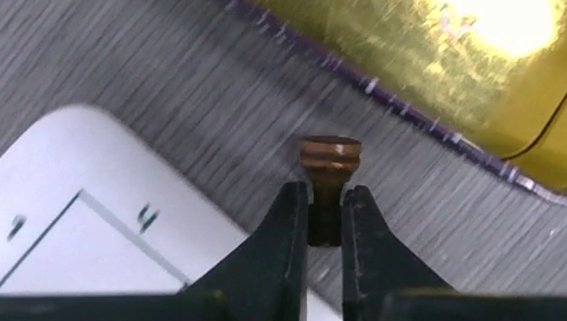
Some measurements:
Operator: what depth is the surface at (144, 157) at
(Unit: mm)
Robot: roughly 156 mm
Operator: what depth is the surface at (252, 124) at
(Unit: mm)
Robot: roughly 153 mm
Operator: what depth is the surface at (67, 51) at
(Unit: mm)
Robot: roughly 154 mm
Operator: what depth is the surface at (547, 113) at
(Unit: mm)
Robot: roughly 145 mm
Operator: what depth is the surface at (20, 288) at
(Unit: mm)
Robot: roughly 164 mm
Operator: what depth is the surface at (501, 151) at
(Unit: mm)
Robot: roughly 147 mm
